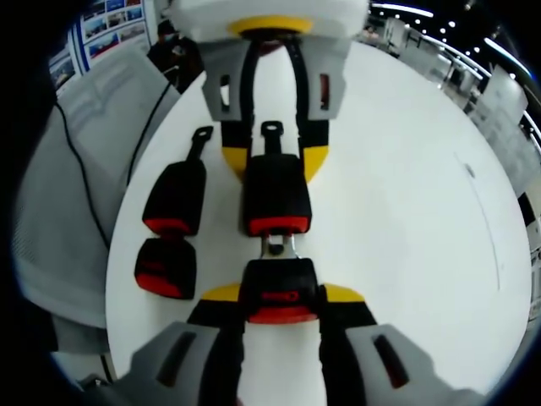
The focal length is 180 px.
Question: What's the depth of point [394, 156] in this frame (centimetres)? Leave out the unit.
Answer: 20.2

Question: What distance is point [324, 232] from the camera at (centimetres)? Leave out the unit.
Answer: 15.4

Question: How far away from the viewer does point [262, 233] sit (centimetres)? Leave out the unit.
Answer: 14.0

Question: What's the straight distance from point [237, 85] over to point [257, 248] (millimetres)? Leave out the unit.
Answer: 126

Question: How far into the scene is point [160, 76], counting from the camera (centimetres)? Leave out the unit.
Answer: 24.0

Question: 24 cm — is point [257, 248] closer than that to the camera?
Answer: Yes

